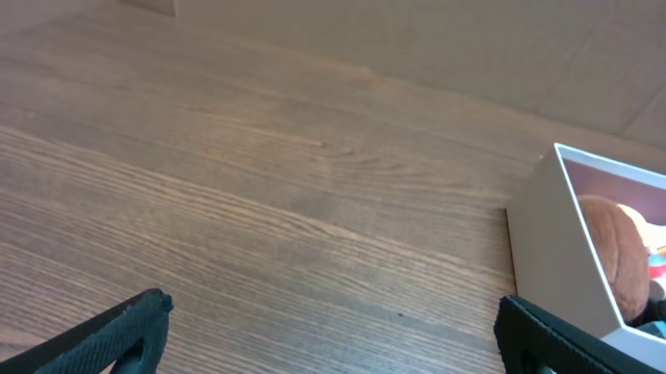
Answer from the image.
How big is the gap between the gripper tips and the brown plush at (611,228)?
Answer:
About 26.2 cm
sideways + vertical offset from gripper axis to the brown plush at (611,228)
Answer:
Right 20.9 cm, down 6.6 cm
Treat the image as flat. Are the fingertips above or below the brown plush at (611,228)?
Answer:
Below
